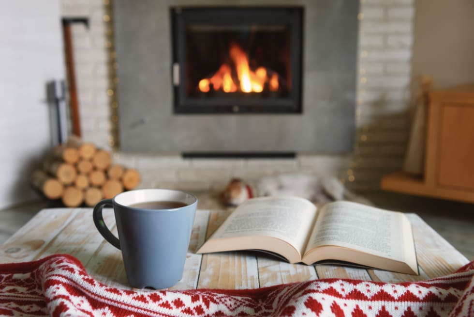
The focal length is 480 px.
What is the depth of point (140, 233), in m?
0.595
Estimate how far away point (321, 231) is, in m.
0.745
